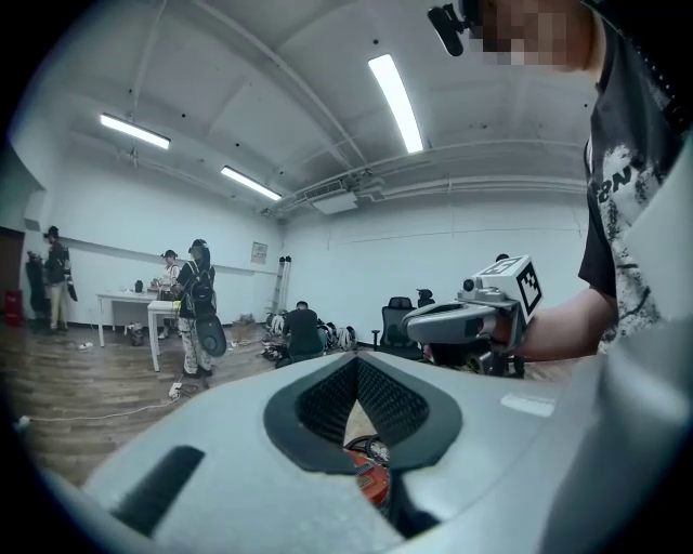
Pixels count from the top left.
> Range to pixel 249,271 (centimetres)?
It's about 392.9 centimetres away.
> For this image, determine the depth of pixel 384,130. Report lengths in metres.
Looks like 2.045 metres.
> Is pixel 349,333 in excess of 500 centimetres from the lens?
Nope.
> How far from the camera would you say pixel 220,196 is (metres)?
Estimated at 3.066 metres.
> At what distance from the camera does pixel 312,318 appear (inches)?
Pixel 312,318 sits about 80.0 inches away.
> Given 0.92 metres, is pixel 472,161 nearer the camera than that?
Nope.
